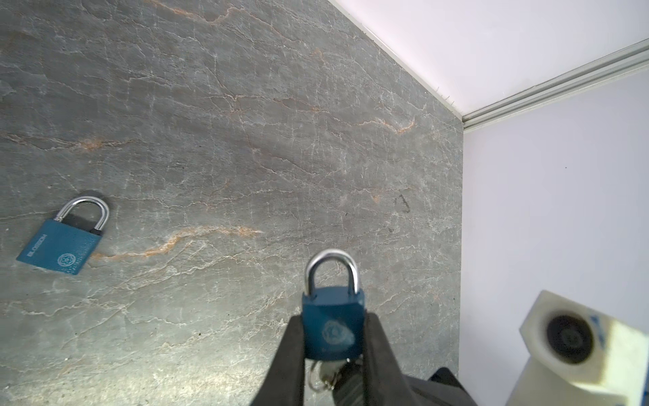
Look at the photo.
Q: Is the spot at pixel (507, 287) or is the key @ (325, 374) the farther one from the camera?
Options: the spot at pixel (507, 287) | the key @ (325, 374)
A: the spot at pixel (507, 287)
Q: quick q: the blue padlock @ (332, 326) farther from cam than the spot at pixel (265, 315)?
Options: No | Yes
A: No
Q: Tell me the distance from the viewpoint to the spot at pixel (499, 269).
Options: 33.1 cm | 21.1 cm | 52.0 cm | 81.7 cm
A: 52.0 cm
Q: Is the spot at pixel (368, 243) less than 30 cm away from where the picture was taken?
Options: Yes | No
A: No
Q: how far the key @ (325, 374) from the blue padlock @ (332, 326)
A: 1.8 cm
